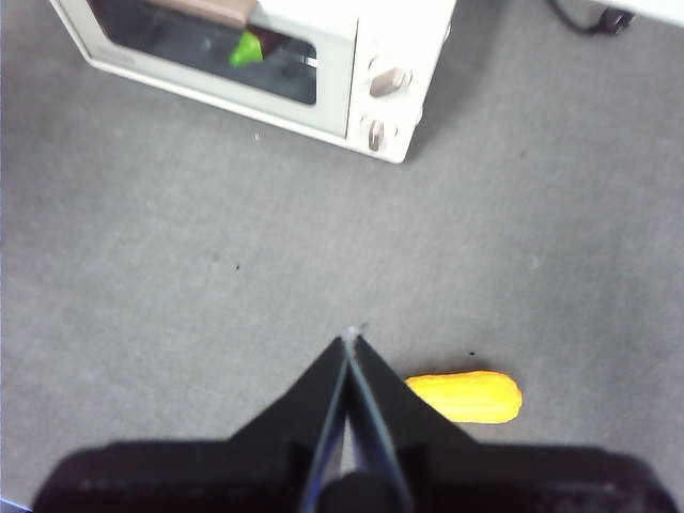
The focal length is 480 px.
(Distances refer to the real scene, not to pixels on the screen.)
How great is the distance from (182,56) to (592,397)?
21.82 inches

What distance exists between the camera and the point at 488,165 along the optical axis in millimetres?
555

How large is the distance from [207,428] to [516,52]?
0.57 metres

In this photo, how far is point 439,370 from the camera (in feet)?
1.53

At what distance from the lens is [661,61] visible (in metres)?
0.64

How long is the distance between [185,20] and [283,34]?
0.736 feet

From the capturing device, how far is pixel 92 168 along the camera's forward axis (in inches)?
20.01

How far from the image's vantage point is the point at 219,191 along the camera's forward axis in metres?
0.51

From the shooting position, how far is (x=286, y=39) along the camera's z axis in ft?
1.32

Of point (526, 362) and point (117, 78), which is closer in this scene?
point (526, 362)

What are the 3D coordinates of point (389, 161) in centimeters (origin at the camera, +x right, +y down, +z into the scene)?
(4.4, -10.6, 54.6)

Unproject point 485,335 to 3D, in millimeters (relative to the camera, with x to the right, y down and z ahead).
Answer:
(135, 80, 482)

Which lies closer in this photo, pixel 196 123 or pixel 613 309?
pixel 613 309

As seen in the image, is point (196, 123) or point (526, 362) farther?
point (196, 123)

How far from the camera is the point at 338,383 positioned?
0.342ft

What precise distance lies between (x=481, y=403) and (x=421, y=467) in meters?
0.39

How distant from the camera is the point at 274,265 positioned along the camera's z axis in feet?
1.60
